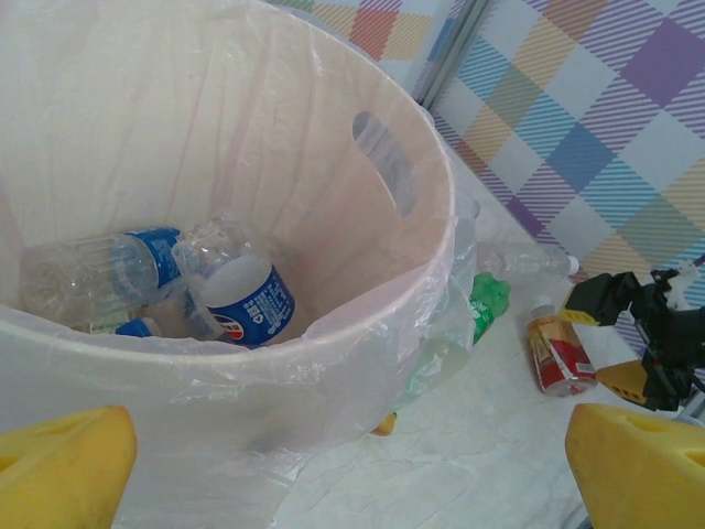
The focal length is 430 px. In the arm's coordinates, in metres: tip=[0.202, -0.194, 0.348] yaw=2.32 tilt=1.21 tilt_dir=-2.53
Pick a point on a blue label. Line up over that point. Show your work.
Blue label: pixel (253, 320)
Spot straight below the gripper: (276, 506)
Error right in the picture: about -0.006 m
Error up in the picture: about 0.140 m
Picture right, in the arm's axes = (cos(yaw), sin(yaw)) = (cos(2.32), sin(2.32)) = (-0.681, 0.732)
Picture up, in the arm's axes = (-sin(yaw), cos(yaw)) = (-0.732, -0.681)
Move = error right * picture right + error up * picture up = -0.006 * (-0.681, 0.732) + 0.140 * (-0.732, -0.681) = (-0.098, -0.100) m
Goal = tip + move = (0.202, -0.194) + (-0.098, -0.100) = (0.104, -0.294) m
Length of the move = sqrt((-0.098)^2 + (-0.100)^2) = 0.140 m
Lined up to begin with (within 0.02 m)? 0.140 >= 0.02, so no
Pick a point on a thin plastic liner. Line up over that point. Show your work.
Thin plastic liner: pixel (158, 112)
Spot straight below the gripper: (276, 506)
Error right in the picture: about -0.108 m
Error up in the picture: about 0.266 m
Picture right, in the arm's axes = (cos(yaw), sin(yaw)) = (cos(2.32), sin(2.32)) = (-0.681, 0.732)
Picture up, in the arm's axes = (-sin(yaw), cos(yaw)) = (-0.732, -0.681)
Move = error right * picture right + error up * picture up = -0.108 * (-0.681, 0.732) + 0.266 * (-0.732, -0.681) = (-0.121, -0.260) m
Goal = tip + move = (0.202, -0.194) + (-0.121, -0.260) = (0.081, -0.454) m
Length of the move = sqrt((-0.121)^2 + (-0.260)^2) = 0.287 m
Lined up to begin with (within 0.02 m)? 0.287 >= 0.02, so no
